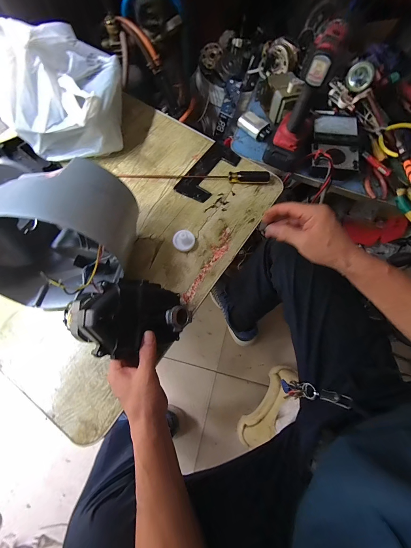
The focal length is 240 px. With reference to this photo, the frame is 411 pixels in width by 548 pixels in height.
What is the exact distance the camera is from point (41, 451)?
786mm

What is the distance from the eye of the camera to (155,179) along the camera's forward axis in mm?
580

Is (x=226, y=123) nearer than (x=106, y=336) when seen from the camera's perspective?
No

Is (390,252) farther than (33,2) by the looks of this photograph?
Yes

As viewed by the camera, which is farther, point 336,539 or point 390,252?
point 390,252

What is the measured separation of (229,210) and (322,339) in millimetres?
333

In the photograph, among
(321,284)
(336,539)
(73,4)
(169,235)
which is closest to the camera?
(336,539)

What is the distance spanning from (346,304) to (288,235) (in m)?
0.203

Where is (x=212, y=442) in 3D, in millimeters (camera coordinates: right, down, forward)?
(22, 567, 822)

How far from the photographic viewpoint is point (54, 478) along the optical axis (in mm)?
770

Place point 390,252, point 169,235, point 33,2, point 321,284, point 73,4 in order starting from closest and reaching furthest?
1. point 321,284
2. point 169,235
3. point 33,2
4. point 73,4
5. point 390,252

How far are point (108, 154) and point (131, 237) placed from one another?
0.313 metres

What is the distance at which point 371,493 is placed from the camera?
25.2cm

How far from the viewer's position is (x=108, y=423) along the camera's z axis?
415 mm

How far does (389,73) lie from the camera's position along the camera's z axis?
629 millimetres

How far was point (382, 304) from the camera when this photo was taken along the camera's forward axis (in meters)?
0.375

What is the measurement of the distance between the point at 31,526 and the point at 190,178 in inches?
43.87

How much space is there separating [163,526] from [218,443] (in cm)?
58.9

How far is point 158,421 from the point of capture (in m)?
0.346

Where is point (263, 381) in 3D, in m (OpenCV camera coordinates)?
(0.209, 0.389, 0.886)

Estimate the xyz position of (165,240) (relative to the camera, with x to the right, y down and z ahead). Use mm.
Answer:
(-87, -73, 529)

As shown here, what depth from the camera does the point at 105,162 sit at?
0.597 m

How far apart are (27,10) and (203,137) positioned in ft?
1.644
